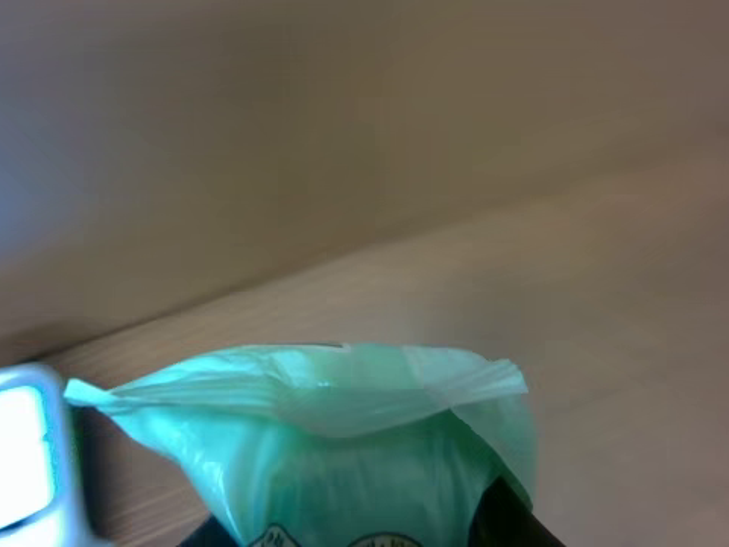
(1) Is the point at (334, 104) farther from the camera than the point at (460, 215), or is it the other way around? Answer in a sentence.
Solution: Of the point at (334, 104) and the point at (460, 215), the more distant from the viewpoint is the point at (460, 215).
(2) Please tell me whether the point at (640, 287) or the point at (527, 50) is farther from the camera. Answer in a sentence.
Solution: Of the point at (640, 287) and the point at (527, 50), the one farther from the camera is the point at (640, 287).
(3) Which is the closer of the two, the point at (140, 167) or the point at (381, 321)? Answer in a sentence.
Solution: Of the point at (140, 167) and the point at (381, 321), nearest the camera position is the point at (140, 167).
(4) Estimate the camera's range to the point at (615, 189). Answer in a sentence.
Solution: The camera's distance to the point at (615, 189) comes out to 41.7 cm.
